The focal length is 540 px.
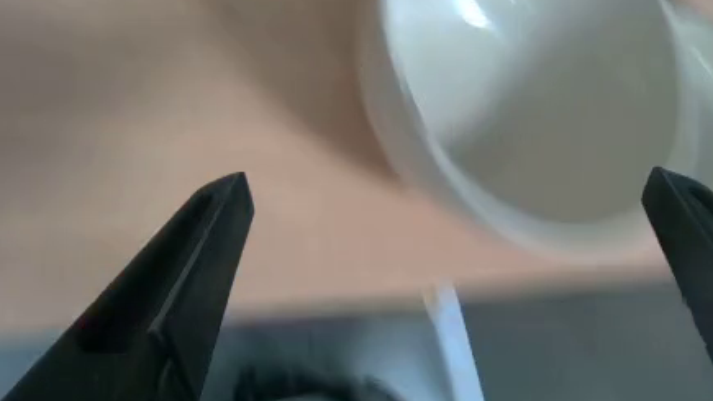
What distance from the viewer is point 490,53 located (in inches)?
9.35

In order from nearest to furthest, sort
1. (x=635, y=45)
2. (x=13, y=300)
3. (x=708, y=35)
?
(x=13, y=300), (x=635, y=45), (x=708, y=35)

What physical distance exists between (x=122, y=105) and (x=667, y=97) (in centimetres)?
20.7

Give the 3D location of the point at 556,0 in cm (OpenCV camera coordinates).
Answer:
(8.7, -8.7, 22.5)

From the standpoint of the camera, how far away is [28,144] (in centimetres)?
16.6

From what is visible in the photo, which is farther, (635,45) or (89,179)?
(635,45)

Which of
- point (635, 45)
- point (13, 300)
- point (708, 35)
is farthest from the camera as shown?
point (708, 35)

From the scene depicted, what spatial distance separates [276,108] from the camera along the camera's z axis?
0.663ft

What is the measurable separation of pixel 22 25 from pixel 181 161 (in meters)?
0.06

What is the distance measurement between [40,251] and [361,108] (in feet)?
0.39

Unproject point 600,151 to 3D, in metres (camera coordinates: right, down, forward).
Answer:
(0.106, -0.021, 0.222)

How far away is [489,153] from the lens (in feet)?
0.77

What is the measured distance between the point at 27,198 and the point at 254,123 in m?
0.07

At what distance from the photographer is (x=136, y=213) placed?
0.17 m

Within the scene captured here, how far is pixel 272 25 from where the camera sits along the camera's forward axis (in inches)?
8.25

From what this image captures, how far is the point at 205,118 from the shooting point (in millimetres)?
190

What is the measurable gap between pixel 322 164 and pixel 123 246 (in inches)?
2.87

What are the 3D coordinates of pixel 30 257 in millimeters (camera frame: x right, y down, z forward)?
(-91, 16, 160)

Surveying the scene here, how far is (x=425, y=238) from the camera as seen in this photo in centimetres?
21.7

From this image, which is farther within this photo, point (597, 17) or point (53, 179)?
point (597, 17)

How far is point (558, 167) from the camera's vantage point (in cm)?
22.6

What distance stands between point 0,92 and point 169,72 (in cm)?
4.8

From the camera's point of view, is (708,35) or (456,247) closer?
(456,247)
